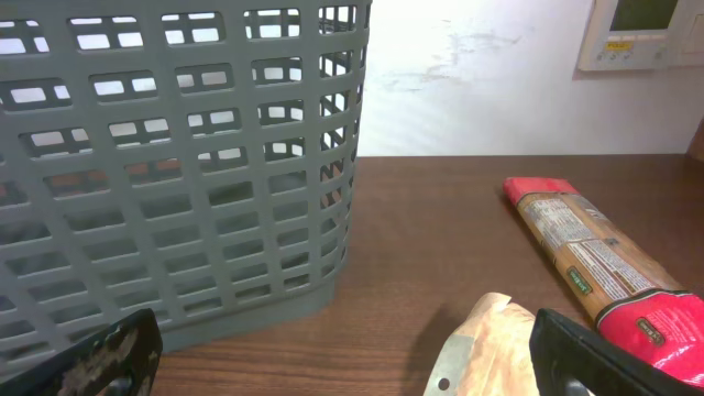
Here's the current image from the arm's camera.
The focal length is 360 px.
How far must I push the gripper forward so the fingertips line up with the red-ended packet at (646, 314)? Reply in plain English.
Looking down the gripper's axis, the fingertips are behind the red-ended packet at (646, 314) by 13.5 centimetres.
